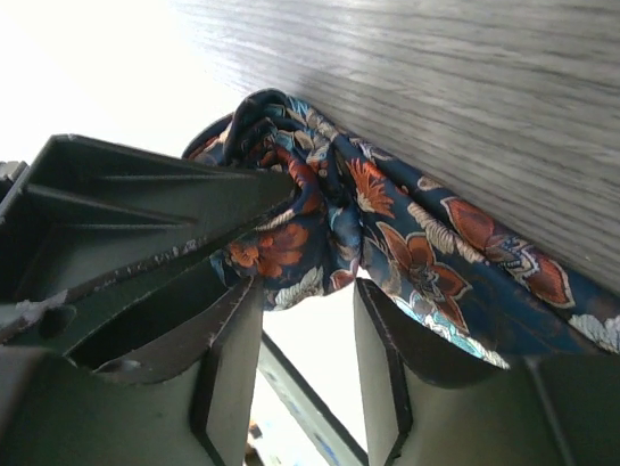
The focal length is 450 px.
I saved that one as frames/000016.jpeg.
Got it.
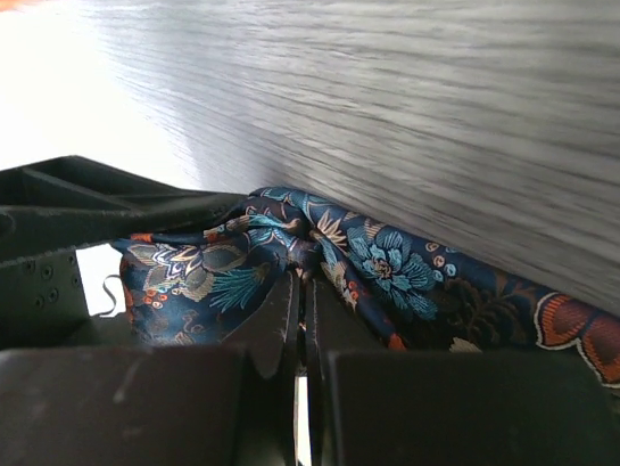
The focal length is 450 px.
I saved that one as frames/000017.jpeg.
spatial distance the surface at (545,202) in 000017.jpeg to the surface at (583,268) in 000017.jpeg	13 mm
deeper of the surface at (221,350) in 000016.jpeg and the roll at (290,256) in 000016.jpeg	the roll at (290,256) in 000016.jpeg
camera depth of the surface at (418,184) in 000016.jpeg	125 mm
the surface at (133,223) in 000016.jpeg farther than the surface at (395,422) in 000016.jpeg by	63 mm
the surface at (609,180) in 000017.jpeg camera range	67 mm
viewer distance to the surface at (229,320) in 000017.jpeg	142 mm
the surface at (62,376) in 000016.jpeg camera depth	38 mm
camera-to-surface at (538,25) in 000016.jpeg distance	80 mm
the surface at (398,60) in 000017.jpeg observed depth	90 mm
